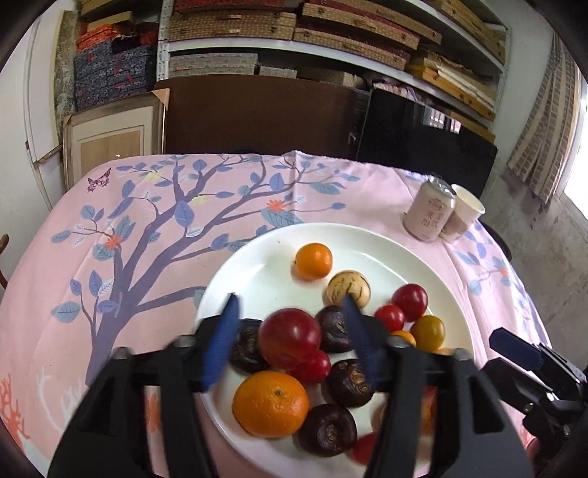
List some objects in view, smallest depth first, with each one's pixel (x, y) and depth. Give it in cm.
red cherry tomato: [288, 338]; 11.9 cm
dark brown chestnut: [345, 383]; 13.2 cm
red cherry tomato: [315, 370]; 13.7 cm
dark brown chestnut: [246, 356]; 14.0 cm
dark brown chestnut: [336, 338]; 16.0 cm
red cherry tomato: [391, 315]; 17.3 cm
red cherry tomato: [412, 299]; 18.4 cm
beige striped round fruit: [353, 283]; 18.6 cm
white plate: [259, 272]; 20.6 cm
paper cup: [468, 208]; 26.9 cm
beverage can: [434, 203]; 27.5 cm

